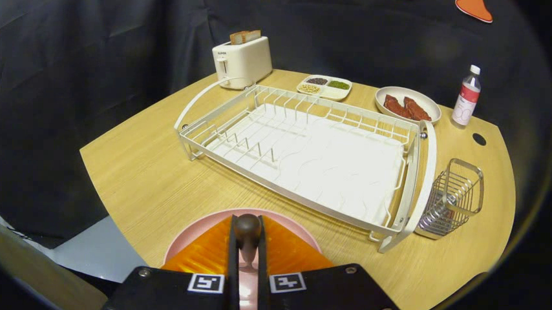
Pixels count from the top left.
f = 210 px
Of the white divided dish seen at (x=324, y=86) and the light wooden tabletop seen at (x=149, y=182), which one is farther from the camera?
The white divided dish.
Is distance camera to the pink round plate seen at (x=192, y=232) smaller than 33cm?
Yes.
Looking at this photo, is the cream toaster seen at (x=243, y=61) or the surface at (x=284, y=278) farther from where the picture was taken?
The cream toaster seen at (x=243, y=61).
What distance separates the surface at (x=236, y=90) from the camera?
62.2cm.
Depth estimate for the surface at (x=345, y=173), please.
34.2cm.
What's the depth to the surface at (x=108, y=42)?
53.2cm.
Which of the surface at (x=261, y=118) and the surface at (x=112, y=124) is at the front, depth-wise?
The surface at (x=261, y=118).
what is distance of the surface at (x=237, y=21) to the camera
77.5cm.
